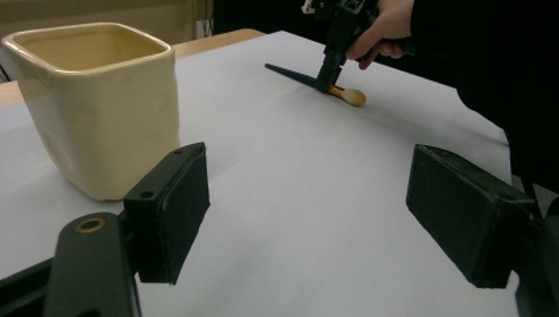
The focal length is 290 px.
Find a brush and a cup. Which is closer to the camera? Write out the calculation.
Brush: at (352, 95), depth ≈ 42.2 cm
Cup: at (95, 77), depth ≈ 16.5 cm
Comparison: 16.5 < 42.2
Closer: cup
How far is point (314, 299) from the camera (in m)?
0.196
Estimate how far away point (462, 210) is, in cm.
7.7
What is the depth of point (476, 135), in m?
0.415
